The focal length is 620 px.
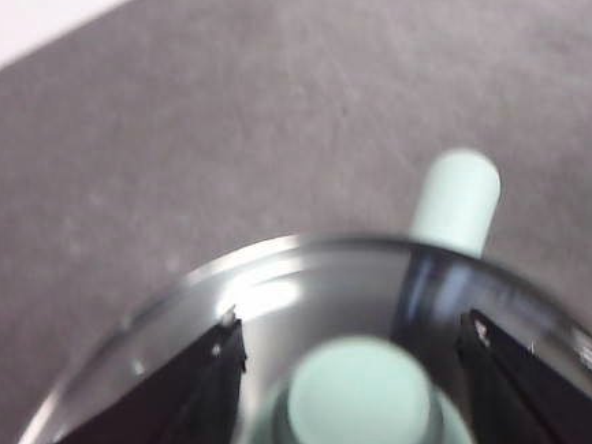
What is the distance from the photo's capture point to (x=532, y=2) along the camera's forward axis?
58.7cm

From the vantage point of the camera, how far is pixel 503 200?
0.405m

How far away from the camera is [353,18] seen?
58.3 centimetres

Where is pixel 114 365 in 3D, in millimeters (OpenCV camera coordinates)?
(-47, 37, 170)

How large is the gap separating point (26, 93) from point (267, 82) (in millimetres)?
193

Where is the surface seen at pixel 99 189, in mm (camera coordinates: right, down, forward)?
(-133, -23, 437)

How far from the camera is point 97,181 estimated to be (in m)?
0.442

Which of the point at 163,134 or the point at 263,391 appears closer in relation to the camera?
the point at 263,391

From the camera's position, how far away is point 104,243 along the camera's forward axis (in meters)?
0.402

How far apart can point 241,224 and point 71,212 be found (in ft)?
0.366

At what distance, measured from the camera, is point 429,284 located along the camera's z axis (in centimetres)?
19.0

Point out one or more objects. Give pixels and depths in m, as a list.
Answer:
- small mint-green knob (360,405): 0.115 m

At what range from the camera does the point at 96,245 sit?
40.1cm

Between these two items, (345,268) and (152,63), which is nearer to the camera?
(345,268)

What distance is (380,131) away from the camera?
0.463 metres

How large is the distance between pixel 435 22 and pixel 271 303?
45.8 centimetres

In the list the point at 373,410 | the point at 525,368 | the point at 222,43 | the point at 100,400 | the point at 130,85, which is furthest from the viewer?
the point at 222,43

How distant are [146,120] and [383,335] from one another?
0.348m
